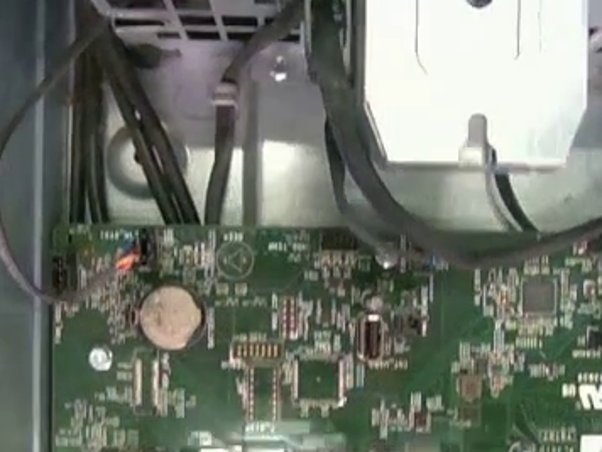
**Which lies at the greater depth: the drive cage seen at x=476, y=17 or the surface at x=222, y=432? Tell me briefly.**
Farther: the surface at x=222, y=432

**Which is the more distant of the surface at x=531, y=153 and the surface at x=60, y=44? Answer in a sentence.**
The surface at x=60, y=44 is deeper.

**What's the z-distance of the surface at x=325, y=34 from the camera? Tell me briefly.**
Estimated at 16.3 cm.

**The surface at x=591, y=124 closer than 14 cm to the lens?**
no

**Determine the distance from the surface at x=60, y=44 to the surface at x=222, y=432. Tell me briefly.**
Somewhere around 13.8 cm.

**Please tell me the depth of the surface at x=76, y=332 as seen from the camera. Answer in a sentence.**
That's 22.1 cm.

